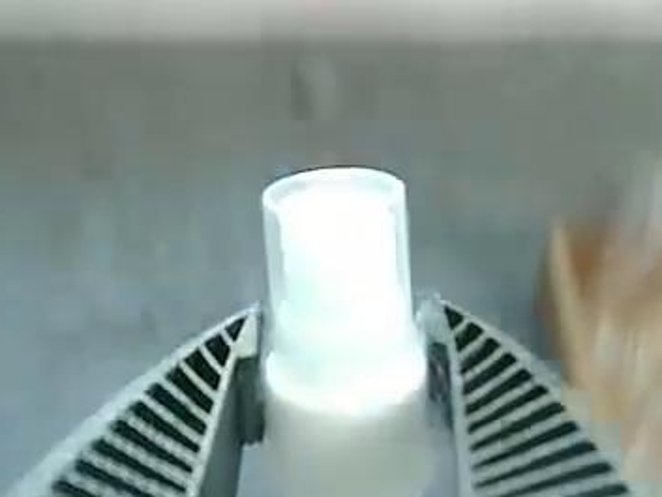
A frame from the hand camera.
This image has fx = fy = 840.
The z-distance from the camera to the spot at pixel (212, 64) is 18 inches.
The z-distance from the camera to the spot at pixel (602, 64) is 18 inches.
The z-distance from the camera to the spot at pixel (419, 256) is 15 inches.
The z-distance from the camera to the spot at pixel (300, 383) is 4 inches.
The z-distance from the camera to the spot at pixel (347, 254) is 4 inches.
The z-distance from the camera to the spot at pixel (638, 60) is 18 inches.
